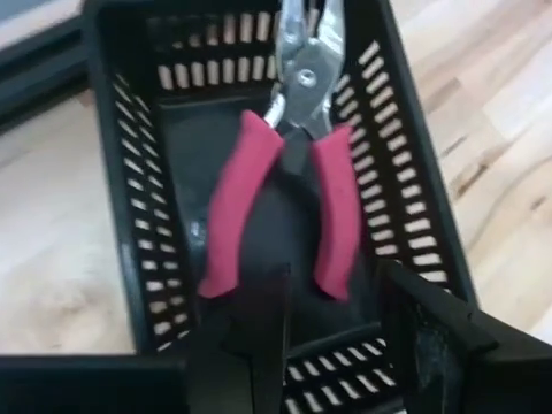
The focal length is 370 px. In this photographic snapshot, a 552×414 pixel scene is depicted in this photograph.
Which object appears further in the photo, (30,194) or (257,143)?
(30,194)

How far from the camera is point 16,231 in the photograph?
0.163 metres

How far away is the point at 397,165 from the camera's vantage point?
6.07 inches

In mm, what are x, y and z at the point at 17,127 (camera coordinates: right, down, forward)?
(-113, -35, 172)

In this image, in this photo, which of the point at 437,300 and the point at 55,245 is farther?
the point at 55,245

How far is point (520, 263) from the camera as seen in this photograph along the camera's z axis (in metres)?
0.194

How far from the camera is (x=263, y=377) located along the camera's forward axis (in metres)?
0.067

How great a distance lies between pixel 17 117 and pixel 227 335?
15.7 centimetres

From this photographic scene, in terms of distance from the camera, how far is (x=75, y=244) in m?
0.165

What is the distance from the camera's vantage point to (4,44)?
0.584 ft

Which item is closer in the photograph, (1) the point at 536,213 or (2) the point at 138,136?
(2) the point at 138,136

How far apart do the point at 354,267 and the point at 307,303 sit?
0.029 metres

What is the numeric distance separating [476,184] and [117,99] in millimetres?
181

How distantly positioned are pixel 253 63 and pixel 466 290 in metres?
0.130

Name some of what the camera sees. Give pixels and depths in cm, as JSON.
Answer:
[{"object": "black slotted basket", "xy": [416, 207], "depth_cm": 14.9}]

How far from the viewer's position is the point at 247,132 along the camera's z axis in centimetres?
14.5

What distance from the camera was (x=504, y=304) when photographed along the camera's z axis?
0.187 metres

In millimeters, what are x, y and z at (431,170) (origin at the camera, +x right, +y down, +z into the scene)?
(59, -14, 138)
